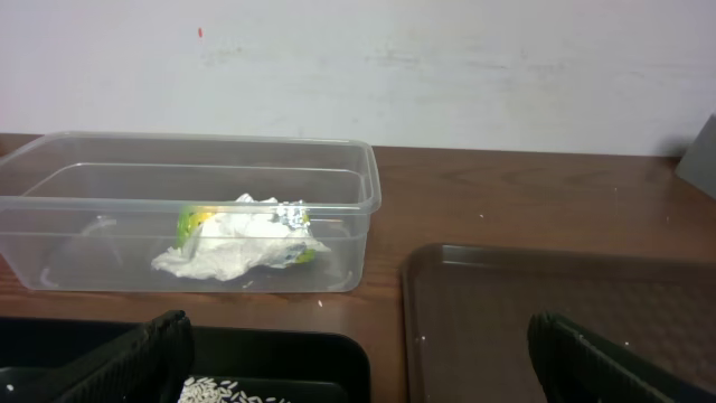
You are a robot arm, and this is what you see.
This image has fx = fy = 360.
From where the picture was taken, pixel (454, 31) is about 54 centimeters away.
From where the picture was taken, pixel (356, 334) is about 29 centimeters away.
From where the picture was taken, pixel (618, 76) is about 59 centimeters away.
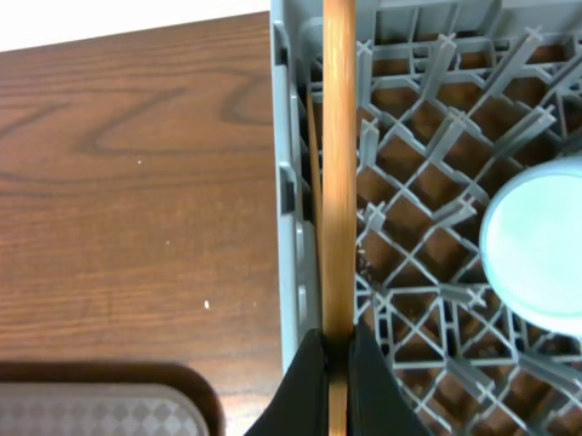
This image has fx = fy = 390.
From where the picture was taken, pixel (258, 382) is about 32 centimeters away.
From where the picture was taken, pixel (483, 93) is about 31 centimeters away.
From where the picture was taken, pixel (184, 160) is about 36 centimeters away.
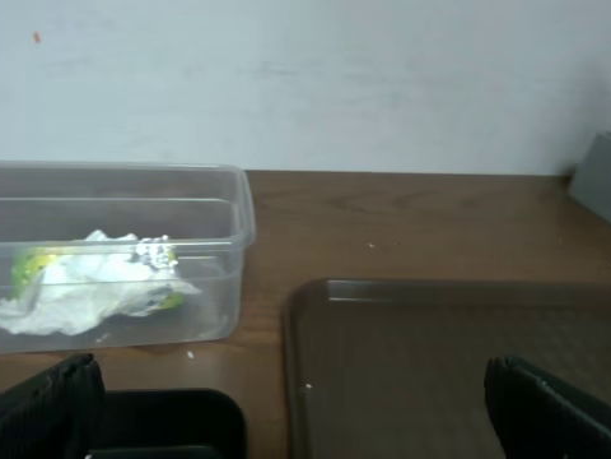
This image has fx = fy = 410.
From where the picture was taken, pixel (413, 356) is about 33 centimeters away.
From where the picture was taken, pixel (63, 26) is about 49 centimeters away.
From where the picture was taken, pixel (544, 263) is about 48 centimeters away.
